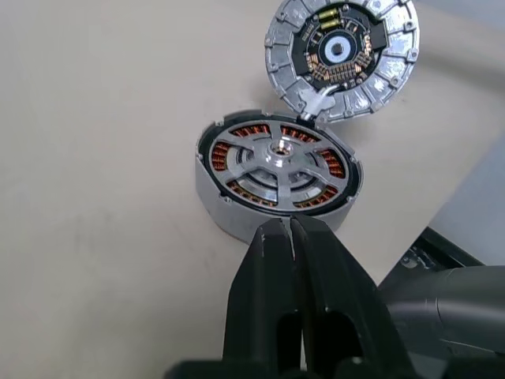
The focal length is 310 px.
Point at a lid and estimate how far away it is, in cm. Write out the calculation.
Pixel: (341, 57)
Endpoints: (266, 61), (416, 61)
Size in the image = 416 - 266 = 150 px
Real size ≈ 8.4 cm
Depth = focal length · real size / size in the image = 310 · 8.4 / 150 = 17.4 cm
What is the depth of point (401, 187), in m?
0.213
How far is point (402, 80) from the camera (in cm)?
17.2
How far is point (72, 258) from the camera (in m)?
0.140
